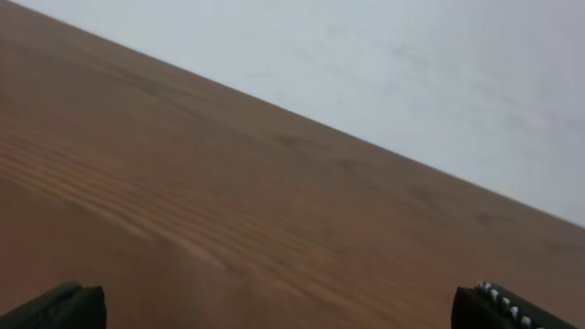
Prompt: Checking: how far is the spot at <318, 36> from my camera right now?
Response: It's 56.6 cm away.

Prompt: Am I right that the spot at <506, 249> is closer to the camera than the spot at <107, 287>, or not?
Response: no

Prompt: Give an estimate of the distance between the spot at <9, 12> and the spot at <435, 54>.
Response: approx 61.7 cm

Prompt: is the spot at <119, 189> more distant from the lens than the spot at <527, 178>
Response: no

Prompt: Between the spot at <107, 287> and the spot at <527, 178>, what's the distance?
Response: About 60.6 cm apart.

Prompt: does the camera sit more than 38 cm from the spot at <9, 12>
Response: yes

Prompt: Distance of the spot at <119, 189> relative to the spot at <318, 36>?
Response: Around 35.3 cm.

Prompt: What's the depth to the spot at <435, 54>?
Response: Close to 55.7 cm.

